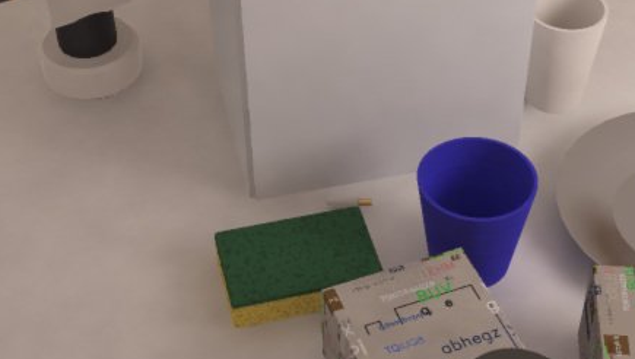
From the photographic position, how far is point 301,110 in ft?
2.976

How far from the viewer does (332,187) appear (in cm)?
97.2

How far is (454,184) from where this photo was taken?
90.1 cm

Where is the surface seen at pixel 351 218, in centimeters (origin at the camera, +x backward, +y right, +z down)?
(-90.5, 2.6, 3.0)

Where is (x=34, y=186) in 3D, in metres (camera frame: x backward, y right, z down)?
(-0.980, -0.233, 0.005)

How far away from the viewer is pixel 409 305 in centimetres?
78.7

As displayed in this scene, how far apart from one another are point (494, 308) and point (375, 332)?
81 mm

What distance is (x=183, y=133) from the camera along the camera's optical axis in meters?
1.023

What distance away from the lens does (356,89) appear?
906 mm

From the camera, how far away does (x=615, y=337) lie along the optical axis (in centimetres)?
75.7

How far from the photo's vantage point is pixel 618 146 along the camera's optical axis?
980 millimetres
